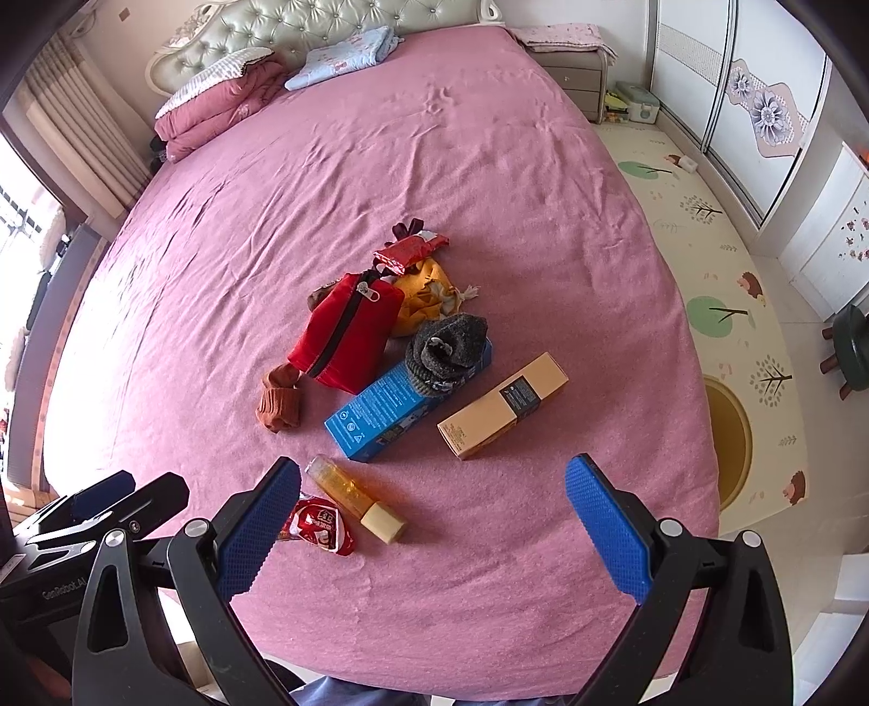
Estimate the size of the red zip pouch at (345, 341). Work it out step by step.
Actual size ≈ 11.7 cm
Edge pixels: (322, 383), (380, 279)
Size in pixels = √((380 - 322)² + (383 - 279)²) = 119 px
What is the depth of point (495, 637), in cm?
22.9
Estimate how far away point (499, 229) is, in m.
0.424
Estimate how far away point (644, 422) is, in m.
0.292
